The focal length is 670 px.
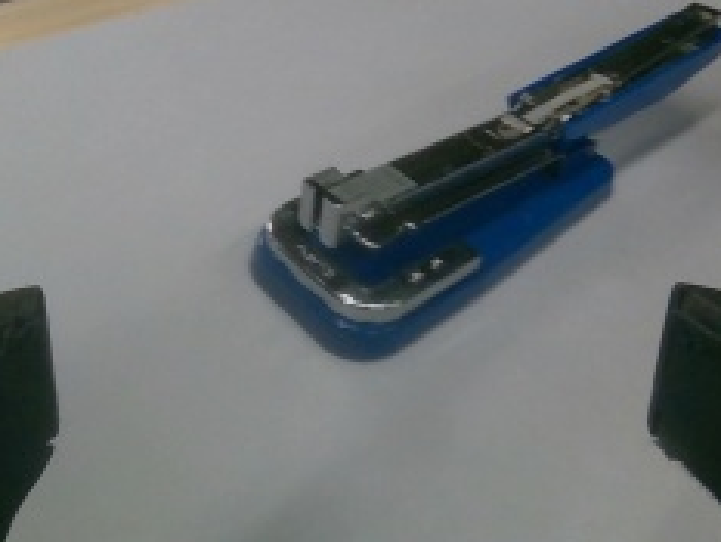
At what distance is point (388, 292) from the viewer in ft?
0.61

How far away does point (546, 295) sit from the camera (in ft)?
0.70

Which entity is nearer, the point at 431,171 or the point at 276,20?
the point at 431,171

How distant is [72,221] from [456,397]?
134mm

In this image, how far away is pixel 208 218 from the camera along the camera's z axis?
22.2 centimetres

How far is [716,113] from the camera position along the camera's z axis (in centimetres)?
30.8

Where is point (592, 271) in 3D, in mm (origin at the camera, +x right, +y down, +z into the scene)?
(73, 0, 225)

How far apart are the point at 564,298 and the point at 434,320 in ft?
0.15

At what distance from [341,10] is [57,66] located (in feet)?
0.49

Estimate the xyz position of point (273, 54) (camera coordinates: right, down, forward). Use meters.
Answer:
(-0.041, -0.101, 0.308)

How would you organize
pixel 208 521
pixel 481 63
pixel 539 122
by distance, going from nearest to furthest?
pixel 208 521, pixel 539 122, pixel 481 63

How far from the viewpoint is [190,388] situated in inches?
6.78

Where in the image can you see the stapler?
(447, 212)

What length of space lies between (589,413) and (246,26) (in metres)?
0.24

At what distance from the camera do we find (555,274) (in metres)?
0.22

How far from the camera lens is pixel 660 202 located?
25.6 centimetres

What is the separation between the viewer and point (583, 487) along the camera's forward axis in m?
0.17
